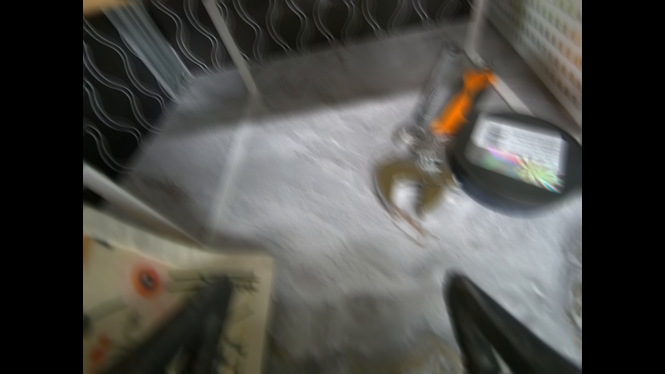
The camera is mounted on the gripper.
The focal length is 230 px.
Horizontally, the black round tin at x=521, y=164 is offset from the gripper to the right.
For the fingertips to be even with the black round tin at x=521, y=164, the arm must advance 7.5 centimetres.
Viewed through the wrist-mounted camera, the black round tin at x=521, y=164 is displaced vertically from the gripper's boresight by 1.3 centimetres up.
